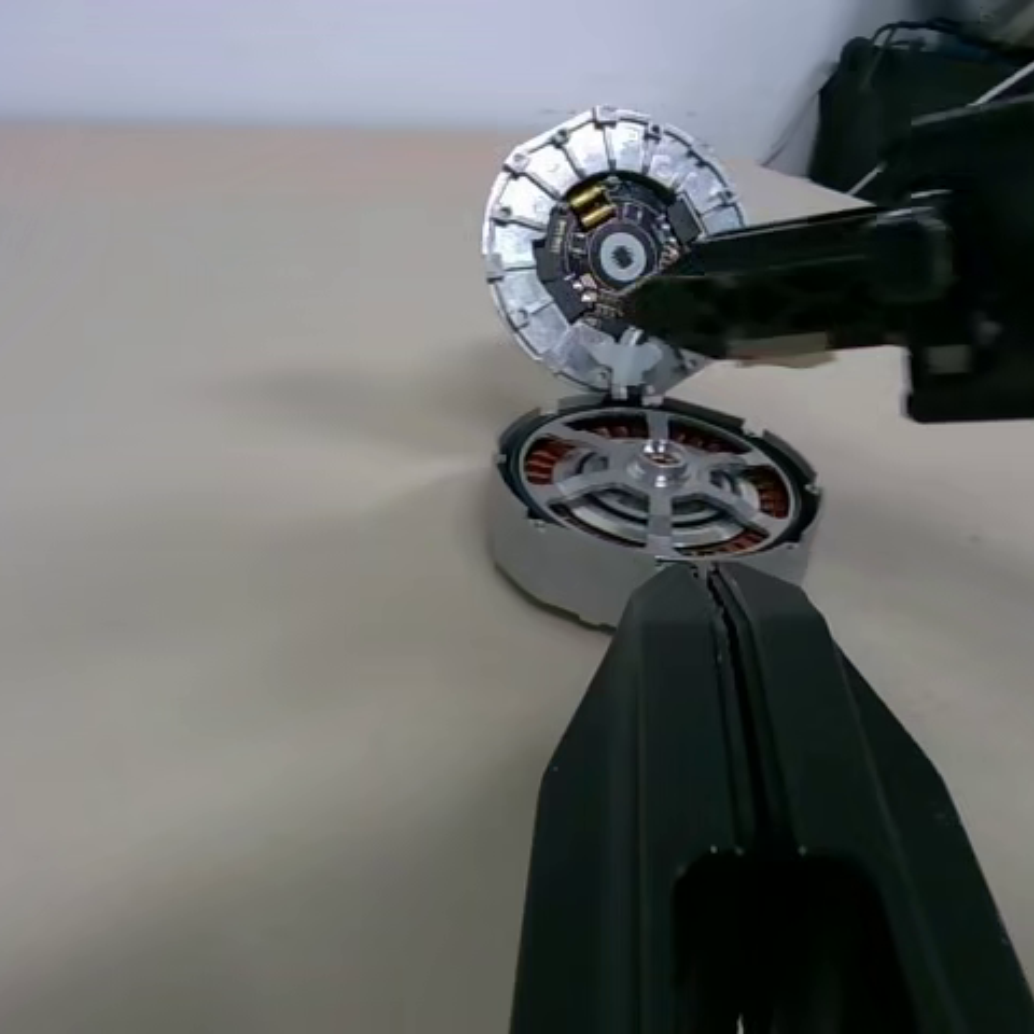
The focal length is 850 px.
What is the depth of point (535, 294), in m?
0.265
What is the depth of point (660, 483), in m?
0.238
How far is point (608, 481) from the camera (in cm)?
23.6
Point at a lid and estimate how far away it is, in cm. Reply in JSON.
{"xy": [599, 199], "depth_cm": 26.1}
